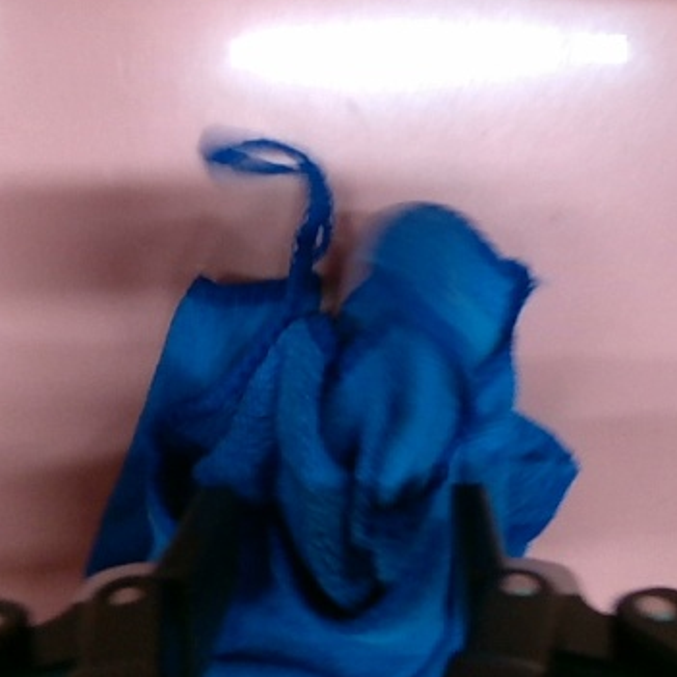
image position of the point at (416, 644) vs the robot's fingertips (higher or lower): lower
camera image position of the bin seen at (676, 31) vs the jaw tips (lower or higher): higher
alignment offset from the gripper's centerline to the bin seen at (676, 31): right 8.2 cm, up 11.1 cm
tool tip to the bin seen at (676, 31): 14.2 cm
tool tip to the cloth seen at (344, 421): 2.8 cm
